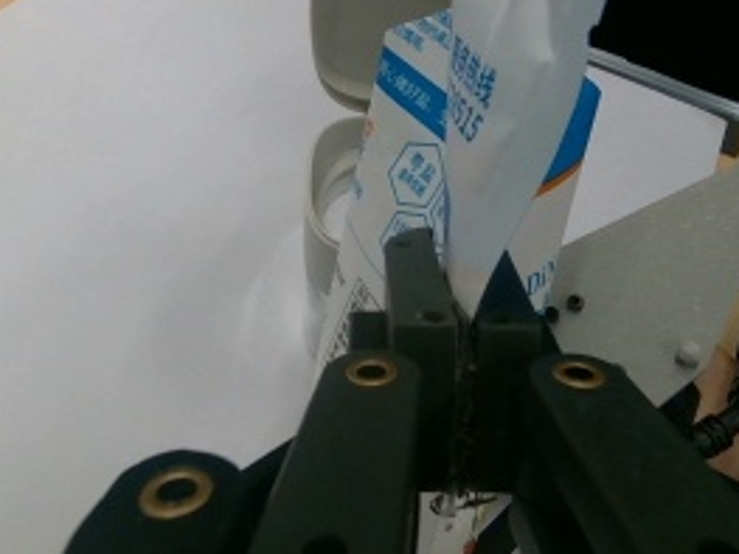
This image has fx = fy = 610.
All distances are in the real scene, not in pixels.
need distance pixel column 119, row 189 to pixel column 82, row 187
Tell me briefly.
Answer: My estimate is 21 millimeters.
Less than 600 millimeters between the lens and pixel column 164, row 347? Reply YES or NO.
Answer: YES
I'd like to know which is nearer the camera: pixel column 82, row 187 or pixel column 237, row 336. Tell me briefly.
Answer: Pixel column 237, row 336 is closer to the camera.
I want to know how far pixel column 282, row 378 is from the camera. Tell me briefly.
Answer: Its depth is about 305 millimeters.
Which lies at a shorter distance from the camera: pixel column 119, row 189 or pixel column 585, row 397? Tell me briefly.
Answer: Pixel column 585, row 397 is the nearer one.
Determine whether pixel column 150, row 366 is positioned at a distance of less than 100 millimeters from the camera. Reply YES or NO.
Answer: NO
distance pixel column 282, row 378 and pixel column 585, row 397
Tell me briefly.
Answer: The distance is about 246 millimeters.
